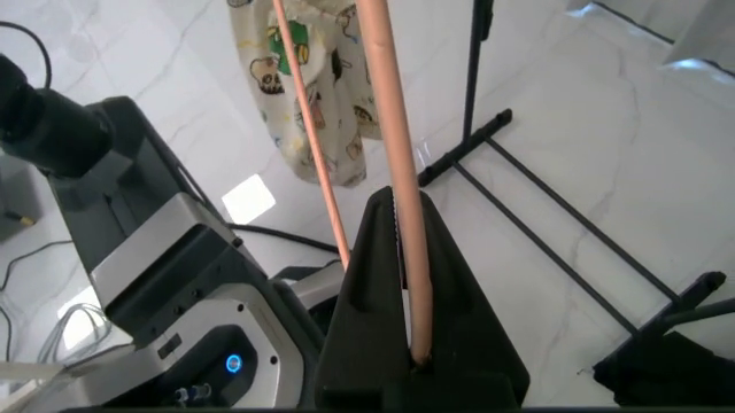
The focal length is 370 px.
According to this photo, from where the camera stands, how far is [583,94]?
1.252 meters

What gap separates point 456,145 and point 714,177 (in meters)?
0.744

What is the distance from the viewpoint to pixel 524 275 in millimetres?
1050

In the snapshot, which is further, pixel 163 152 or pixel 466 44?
pixel 466 44

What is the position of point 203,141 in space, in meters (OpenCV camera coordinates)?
(-0.626, -0.260, 1.448)

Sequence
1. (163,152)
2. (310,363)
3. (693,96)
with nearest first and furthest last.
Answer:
(310,363)
(163,152)
(693,96)

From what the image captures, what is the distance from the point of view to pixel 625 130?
3.844 ft

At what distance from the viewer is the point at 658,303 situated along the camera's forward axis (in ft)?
3.133

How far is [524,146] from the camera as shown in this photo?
3.989 feet

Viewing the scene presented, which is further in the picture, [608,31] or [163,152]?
[608,31]

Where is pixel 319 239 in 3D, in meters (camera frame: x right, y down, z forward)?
(-0.142, 0.100, 1.199)

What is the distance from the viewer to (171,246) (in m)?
0.386

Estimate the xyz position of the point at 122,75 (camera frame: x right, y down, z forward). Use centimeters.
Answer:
(-112.3, -62.0, 170.6)

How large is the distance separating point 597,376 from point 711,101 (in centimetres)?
103.4

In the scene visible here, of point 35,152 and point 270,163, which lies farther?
point 270,163

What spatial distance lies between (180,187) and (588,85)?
4.441 feet

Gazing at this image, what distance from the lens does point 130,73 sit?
169.8 cm

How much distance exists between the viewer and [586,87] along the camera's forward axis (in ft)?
4.134

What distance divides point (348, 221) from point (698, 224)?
1.003 m

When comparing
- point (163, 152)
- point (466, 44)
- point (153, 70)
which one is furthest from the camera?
point (153, 70)

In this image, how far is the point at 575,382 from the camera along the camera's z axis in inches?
36.25

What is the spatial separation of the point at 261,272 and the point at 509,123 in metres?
1.111

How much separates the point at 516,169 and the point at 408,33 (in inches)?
29.13
